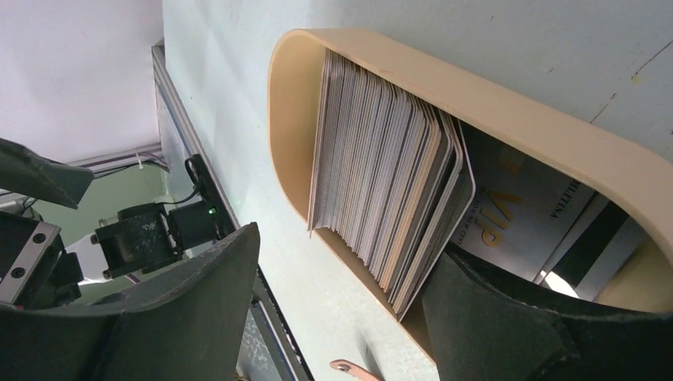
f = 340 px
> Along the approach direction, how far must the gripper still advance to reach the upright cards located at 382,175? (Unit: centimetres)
1.2cm
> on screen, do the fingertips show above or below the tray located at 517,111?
below
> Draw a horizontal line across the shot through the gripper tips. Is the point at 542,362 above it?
no
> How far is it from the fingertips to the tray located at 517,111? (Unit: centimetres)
8.3cm
